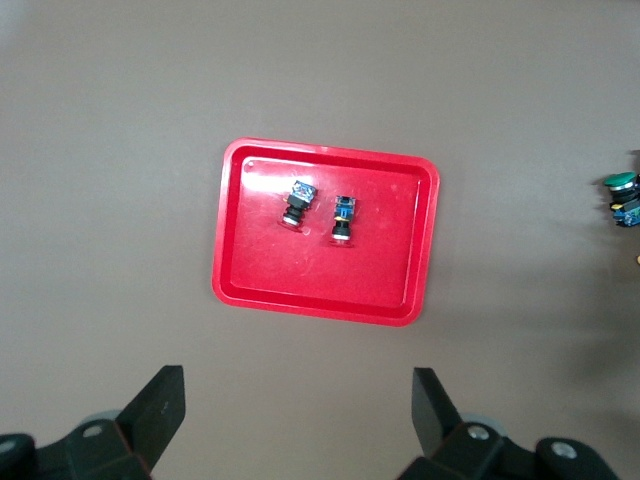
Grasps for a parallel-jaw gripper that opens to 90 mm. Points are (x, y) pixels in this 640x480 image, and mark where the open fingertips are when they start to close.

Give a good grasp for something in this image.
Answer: [[328, 217], [357, 221]]

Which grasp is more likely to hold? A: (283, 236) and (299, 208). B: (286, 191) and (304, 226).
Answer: B

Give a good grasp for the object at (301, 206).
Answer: [[283, 196], [314, 211]]

